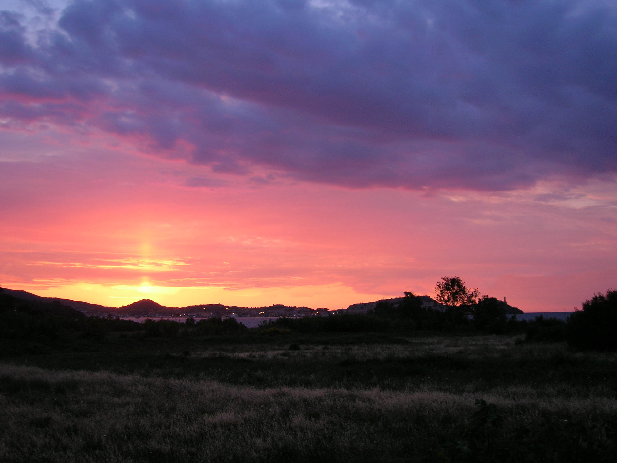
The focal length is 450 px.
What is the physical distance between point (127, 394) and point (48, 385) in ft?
11.6

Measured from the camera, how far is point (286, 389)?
43.6 ft

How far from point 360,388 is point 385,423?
16.5ft

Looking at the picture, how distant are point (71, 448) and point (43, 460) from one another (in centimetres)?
73

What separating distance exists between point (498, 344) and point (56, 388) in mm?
29773

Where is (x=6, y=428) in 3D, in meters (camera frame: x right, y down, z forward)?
(-6.11, 3.98, 9.03)

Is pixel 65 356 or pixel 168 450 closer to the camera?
pixel 168 450

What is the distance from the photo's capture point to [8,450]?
747cm

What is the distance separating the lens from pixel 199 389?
1366 cm

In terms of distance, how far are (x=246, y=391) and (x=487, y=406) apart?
940 centimetres

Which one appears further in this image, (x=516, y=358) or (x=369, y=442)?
(x=516, y=358)

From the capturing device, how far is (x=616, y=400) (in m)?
9.78

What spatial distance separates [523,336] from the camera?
1652 inches

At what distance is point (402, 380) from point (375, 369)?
2.82 m

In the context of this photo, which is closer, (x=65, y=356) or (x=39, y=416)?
(x=39, y=416)

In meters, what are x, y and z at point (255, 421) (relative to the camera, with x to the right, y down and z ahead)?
(-1.10, 3.95, 9.27)

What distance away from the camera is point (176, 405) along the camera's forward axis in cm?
1128

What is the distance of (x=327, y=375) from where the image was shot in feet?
57.0

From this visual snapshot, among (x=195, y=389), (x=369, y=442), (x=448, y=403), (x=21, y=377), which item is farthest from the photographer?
(x=21, y=377)

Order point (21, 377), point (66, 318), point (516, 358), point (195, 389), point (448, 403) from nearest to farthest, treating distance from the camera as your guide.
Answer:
point (448, 403) < point (195, 389) < point (21, 377) < point (516, 358) < point (66, 318)

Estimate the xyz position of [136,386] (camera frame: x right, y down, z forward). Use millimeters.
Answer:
(-5615, 5055, 14570)

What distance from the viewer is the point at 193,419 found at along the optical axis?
9758 mm

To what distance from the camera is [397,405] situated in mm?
10016
